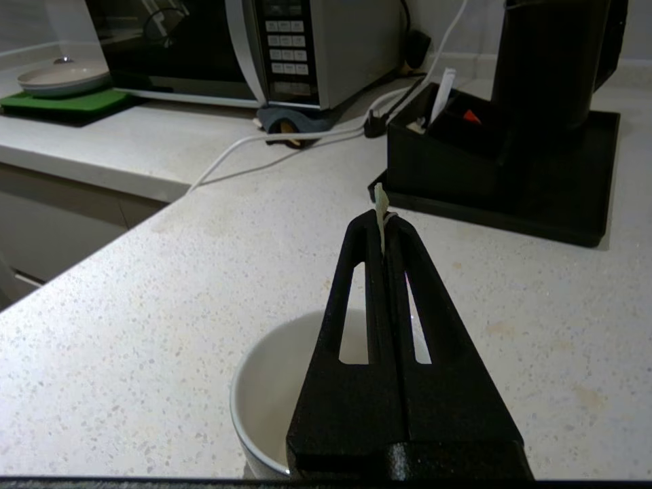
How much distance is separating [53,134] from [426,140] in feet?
2.293

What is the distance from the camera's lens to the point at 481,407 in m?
0.071

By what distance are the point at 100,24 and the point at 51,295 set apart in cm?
61.8

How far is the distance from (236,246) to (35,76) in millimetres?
825

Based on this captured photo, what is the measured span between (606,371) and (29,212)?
1038mm

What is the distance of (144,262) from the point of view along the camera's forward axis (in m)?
0.444

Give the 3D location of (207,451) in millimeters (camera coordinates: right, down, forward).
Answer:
(-73, 128, 271)

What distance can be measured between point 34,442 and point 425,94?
50.6 cm

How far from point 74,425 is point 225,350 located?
108mm

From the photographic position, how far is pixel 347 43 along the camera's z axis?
705 millimetres

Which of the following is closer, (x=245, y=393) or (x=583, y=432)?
(x=245, y=393)

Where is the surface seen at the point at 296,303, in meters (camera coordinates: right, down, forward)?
(-0.025, 0.050, 0.374)

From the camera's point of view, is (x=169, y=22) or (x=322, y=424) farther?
(x=169, y=22)

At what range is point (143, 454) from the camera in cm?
27.3

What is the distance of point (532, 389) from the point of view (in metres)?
0.286

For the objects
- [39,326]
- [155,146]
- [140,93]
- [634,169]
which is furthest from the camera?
[140,93]

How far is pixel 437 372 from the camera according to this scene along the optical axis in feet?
0.256

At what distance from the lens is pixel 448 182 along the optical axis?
44.9cm

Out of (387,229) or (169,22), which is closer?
(387,229)

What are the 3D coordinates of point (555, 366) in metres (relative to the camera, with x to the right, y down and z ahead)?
(0.160, 0.085, 0.299)

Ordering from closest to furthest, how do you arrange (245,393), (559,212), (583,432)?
1. (245,393)
2. (583,432)
3. (559,212)

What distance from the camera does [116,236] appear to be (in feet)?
2.665

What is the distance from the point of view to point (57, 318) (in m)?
0.386
